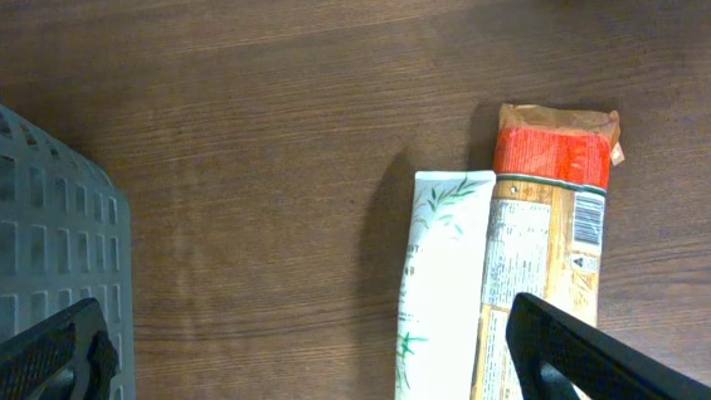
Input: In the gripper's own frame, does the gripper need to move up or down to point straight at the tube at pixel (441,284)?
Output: In the end effector's frame, the vertical direction toward the tube at pixel (441,284) is down.
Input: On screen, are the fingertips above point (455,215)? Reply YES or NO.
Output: NO.
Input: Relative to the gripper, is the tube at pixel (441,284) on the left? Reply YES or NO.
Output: NO
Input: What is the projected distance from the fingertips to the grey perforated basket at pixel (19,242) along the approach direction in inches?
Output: Roughly 4.1 inches.
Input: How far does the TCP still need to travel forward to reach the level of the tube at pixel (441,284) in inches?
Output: Approximately 6.3 inches.
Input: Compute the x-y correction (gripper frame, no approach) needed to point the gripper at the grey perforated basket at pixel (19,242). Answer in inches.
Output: Move 6.0 inches to the left and 2.1 inches down.
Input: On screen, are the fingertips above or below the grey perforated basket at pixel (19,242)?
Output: In the image, the fingertips are below the grey perforated basket at pixel (19,242).
